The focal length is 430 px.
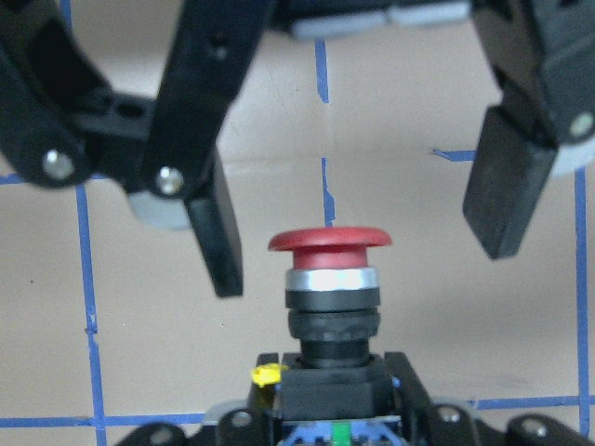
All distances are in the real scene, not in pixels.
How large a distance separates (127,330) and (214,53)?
402mm

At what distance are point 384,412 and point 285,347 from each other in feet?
1.021

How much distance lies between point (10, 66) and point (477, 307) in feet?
1.372

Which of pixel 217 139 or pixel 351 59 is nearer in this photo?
pixel 217 139

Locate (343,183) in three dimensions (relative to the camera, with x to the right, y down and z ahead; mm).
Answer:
(42, -38, 413)

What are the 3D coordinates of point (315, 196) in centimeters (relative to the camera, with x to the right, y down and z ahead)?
(1.5, -2.5, 41.4)

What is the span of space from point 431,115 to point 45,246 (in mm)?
394

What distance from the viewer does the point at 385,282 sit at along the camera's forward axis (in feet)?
1.368

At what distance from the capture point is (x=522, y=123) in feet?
0.361

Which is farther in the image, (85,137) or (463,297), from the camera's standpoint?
(463,297)

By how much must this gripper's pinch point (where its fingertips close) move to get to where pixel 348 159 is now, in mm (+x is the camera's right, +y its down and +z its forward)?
(35, -118, 252)

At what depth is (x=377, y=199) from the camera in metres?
0.413

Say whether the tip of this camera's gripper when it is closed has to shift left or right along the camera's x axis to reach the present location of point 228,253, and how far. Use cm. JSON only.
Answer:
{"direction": "left", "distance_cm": 3.1}

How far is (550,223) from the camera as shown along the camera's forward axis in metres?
0.411

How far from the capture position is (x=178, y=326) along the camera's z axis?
424 mm

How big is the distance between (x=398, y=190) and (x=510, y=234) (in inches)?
11.85

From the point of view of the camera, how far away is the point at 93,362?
0.427 meters

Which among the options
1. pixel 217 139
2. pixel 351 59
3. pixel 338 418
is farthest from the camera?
pixel 351 59

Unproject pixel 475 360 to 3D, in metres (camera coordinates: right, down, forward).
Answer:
(0.170, 0.133, 0.418)

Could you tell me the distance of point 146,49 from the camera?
0.411 metres

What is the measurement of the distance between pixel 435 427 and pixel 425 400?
0.016m

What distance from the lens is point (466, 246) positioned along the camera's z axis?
0.414 metres

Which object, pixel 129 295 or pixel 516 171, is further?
pixel 129 295

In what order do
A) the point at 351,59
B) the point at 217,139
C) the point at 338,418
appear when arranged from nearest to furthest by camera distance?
1. the point at 217,139
2. the point at 338,418
3. the point at 351,59

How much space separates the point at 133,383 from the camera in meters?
0.427

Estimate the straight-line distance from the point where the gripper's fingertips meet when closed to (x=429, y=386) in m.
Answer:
0.302

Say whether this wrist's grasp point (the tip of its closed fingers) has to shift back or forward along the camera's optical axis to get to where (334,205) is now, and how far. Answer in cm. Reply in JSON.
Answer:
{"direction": "forward", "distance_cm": 25.4}
